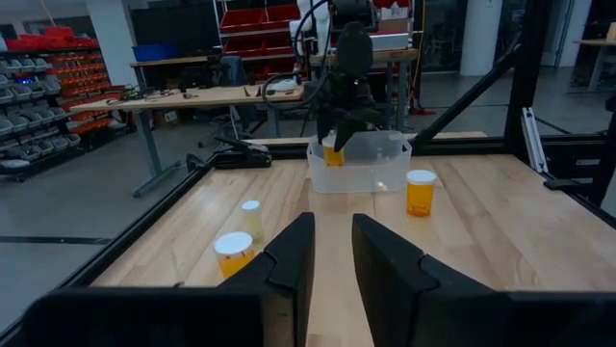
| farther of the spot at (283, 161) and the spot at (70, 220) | The spot at (70, 220) |
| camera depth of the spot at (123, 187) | 9.3 feet |
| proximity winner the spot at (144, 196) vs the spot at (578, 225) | The spot at (578, 225) |
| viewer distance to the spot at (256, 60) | 11.7 feet |
